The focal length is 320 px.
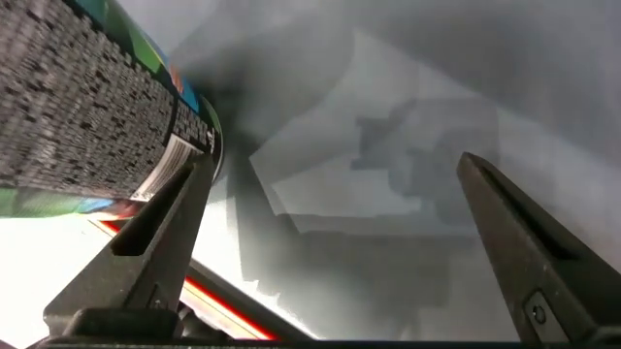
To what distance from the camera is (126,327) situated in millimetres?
62

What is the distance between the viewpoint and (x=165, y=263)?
8.5 centimetres

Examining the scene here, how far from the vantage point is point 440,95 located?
156 mm

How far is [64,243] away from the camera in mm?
157

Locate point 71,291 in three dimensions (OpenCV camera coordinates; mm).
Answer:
(-52, 25, 68)

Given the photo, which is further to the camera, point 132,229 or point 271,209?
point 271,209

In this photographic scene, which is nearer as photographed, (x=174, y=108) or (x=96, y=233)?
(x=174, y=108)

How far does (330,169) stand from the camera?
5.93 inches

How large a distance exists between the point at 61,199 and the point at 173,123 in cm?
3.9

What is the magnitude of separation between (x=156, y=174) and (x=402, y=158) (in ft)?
0.346

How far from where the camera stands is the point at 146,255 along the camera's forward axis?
78mm

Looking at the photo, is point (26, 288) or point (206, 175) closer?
point (206, 175)

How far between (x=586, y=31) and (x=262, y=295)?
0.205 meters

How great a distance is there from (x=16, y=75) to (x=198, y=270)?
10.4cm

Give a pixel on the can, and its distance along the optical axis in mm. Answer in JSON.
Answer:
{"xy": [87, 107], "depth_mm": 78}

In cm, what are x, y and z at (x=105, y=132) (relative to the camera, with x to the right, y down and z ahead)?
(-5.6, -1.2, 8.6)

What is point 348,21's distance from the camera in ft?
0.536

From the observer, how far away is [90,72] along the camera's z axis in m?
0.075
